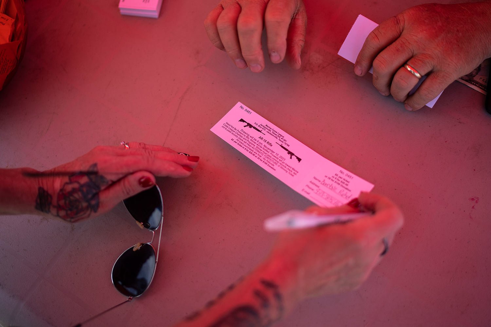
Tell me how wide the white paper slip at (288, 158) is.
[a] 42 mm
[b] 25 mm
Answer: [a] 42 mm
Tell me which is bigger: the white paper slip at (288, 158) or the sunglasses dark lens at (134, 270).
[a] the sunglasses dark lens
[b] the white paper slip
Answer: [b] the white paper slip
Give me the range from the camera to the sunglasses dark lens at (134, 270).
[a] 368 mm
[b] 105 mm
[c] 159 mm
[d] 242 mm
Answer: [a] 368 mm
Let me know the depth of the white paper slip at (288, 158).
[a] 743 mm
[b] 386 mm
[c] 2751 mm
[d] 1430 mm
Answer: [b] 386 mm
